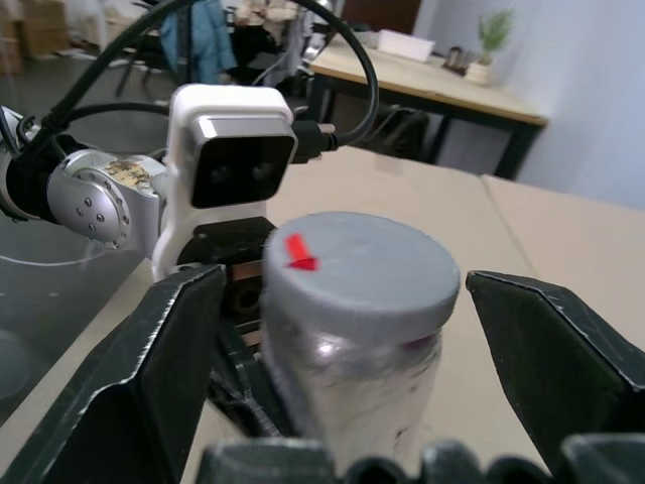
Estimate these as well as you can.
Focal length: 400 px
[INFO] point column 403, row 232 to the lid at column 357, row 266 straight line: 27 mm
[INFO] the lid at column 357, row 266 range from camera: 91 mm
[INFO] Euclidean distance point column 428, row 366 to point column 205, row 368: 52 mm
[INFO] point column 205, row 368 distance from lens: 82 mm
[INFO] point column 81, row 160 distance from viewpoint: 243 mm
[INFO] depth of point column 379, row 382: 89 mm
[INFO] estimated depth of point column 428, row 366: 95 mm
